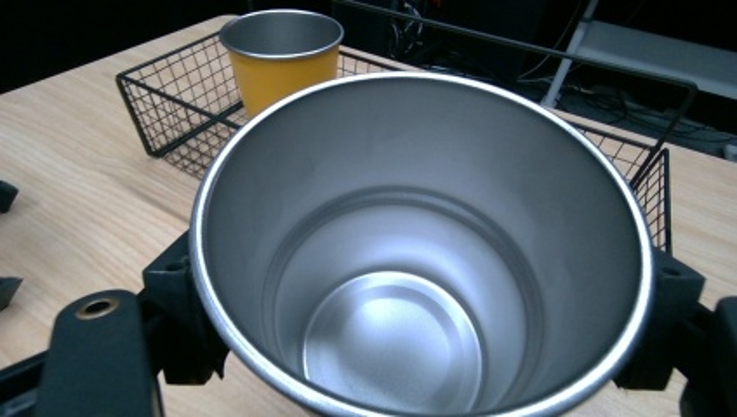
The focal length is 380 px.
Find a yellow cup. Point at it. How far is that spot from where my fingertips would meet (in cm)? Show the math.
Where the fingertips would meet: pixel (397, 230), depth ≈ 11.2 cm
Yellow cup: pixel (280, 40), depth ≈ 30.2 cm
Ahead = object depth − fingertip depth = 30.2 − 11.2 = 19.0 cm
Right of the fingertips ≈ -7.9 cm
Down from the fingertips ≈ -14.1 cm
Total distance = √(ahead² + right² + down²) = √(19.0² + (-7.9)² + (-14.1)²) = 24.9 cm
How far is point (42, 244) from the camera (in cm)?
26.3
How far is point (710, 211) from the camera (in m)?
0.324
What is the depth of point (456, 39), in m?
1.834
